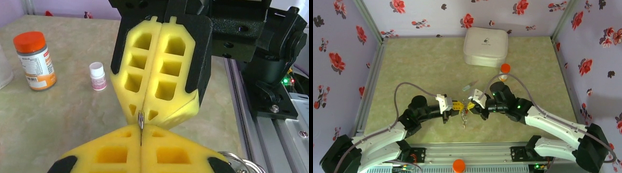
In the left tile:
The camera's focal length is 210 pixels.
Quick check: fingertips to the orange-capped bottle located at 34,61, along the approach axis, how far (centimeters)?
25.2 cm.

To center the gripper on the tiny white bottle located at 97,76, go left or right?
Left.

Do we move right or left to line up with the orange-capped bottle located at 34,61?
Left.

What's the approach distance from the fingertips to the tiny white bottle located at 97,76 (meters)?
0.257 m.

